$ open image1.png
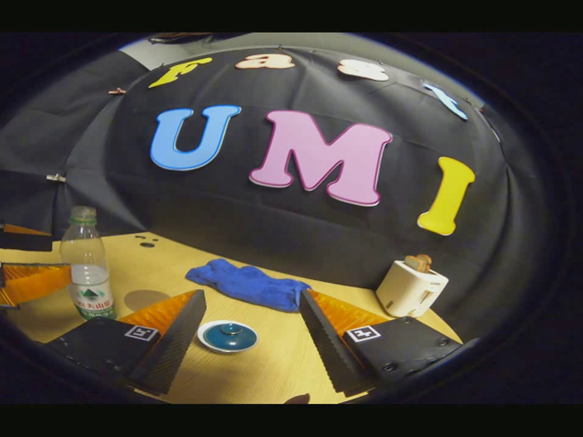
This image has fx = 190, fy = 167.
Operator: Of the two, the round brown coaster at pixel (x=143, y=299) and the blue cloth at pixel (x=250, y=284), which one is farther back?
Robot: the blue cloth
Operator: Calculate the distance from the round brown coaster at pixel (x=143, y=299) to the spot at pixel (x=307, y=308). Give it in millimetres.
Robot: about 353mm
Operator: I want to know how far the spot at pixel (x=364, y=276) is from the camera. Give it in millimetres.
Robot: about 590mm
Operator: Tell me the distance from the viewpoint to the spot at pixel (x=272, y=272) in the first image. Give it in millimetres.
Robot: about 613mm
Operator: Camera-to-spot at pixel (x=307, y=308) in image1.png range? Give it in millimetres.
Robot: about 119mm
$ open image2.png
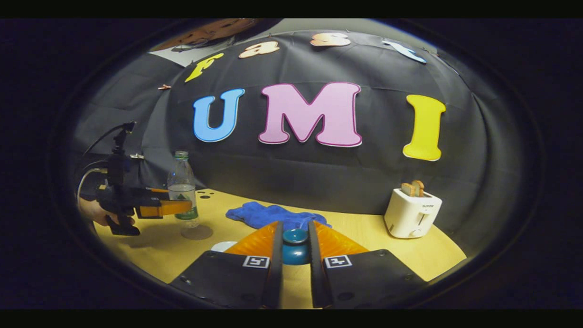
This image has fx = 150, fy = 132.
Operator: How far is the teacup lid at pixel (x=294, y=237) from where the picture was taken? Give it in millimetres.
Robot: about 110mm
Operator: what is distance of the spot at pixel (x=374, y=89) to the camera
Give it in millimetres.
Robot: about 386mm
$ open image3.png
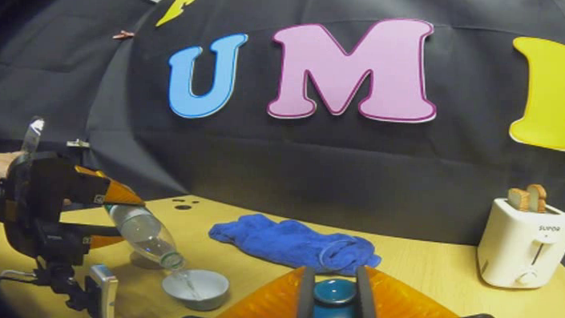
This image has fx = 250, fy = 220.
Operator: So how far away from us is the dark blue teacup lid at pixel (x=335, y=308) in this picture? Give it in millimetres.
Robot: about 94mm
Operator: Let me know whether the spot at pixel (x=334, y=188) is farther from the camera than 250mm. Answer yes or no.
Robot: yes
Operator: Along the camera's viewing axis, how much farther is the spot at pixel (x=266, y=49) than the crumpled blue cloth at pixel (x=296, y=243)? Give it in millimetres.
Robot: about 112mm
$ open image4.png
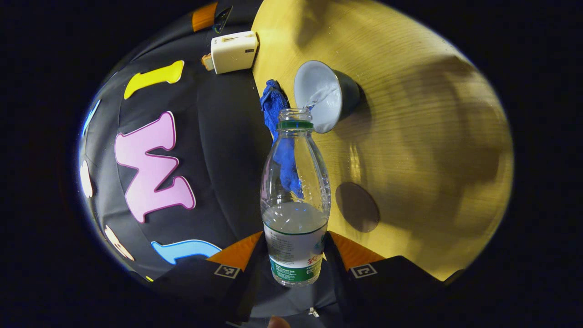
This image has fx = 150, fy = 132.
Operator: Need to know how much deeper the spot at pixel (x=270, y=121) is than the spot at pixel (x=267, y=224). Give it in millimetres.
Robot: about 241mm
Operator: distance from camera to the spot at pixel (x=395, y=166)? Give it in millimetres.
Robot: about 127mm
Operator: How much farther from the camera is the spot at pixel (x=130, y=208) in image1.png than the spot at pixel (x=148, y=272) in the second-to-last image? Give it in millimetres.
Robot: 239mm
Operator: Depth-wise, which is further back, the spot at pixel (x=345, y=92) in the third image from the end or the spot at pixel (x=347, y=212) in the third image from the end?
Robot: the spot at pixel (x=347, y=212) in the third image from the end
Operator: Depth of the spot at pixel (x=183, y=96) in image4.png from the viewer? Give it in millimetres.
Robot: about 338mm
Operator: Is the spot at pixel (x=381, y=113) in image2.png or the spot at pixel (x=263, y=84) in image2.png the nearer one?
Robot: the spot at pixel (x=381, y=113) in image2.png
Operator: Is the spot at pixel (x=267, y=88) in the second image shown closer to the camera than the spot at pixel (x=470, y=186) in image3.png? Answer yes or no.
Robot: no
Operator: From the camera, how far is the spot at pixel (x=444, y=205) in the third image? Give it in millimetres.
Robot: about 439mm
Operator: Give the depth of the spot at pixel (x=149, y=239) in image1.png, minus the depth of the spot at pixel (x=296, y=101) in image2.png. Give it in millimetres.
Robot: 85mm
